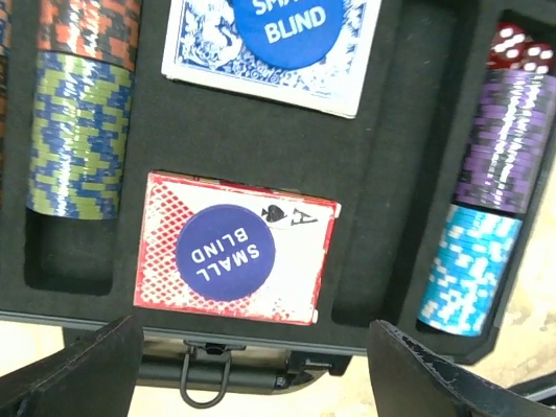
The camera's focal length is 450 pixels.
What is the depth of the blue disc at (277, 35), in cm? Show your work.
Actual size ≈ 4.3 cm
Edges: (240, 35), (339, 35)
Apparent size = 339 − 240 = 99 px
Distance from the camera = focal length × actual size / apparent size = 450 × 4.3 / 99 = 19.5 cm
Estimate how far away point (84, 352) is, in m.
0.107
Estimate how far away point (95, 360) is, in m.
0.108
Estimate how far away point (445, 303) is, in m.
0.244
